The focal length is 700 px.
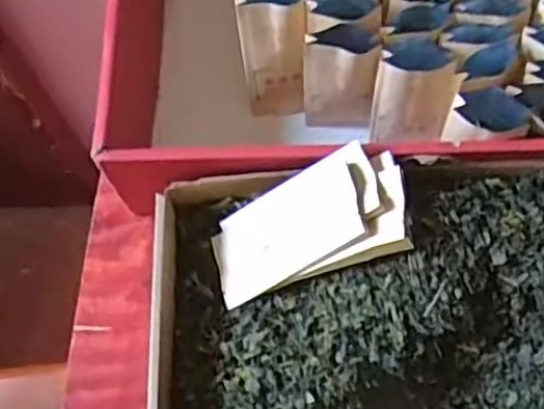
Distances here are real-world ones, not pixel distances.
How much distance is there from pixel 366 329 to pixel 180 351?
119 mm

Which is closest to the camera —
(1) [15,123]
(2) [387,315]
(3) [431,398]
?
(2) [387,315]

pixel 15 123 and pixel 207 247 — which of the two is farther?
pixel 15 123

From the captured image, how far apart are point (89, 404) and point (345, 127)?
272mm

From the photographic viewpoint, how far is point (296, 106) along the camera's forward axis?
1.749 feet

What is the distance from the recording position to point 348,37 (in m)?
0.46

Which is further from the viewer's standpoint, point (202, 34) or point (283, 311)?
point (202, 34)

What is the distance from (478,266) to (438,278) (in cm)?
2.5

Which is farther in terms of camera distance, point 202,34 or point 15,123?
point 15,123

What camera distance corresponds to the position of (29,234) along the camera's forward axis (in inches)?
44.23

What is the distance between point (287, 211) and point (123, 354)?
16.4 centimetres

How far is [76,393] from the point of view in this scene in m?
0.48

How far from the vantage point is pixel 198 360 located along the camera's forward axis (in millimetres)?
430

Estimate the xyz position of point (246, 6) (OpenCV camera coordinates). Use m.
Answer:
(-0.017, -0.132, 0.472)

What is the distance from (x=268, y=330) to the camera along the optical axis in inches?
16.83

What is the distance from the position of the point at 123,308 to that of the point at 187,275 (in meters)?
0.08

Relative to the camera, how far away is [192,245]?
0.47 meters

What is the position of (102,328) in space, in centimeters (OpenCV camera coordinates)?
(-12.0, 8.8, 50.0)

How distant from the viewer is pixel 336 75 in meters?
0.47

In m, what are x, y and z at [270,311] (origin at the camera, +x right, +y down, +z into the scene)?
(-0.001, 0.067, 0.433)

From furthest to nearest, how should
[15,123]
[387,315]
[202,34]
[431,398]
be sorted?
1. [15,123]
2. [202,34]
3. [431,398]
4. [387,315]

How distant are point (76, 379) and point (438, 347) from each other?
0.25 metres

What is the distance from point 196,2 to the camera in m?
0.61
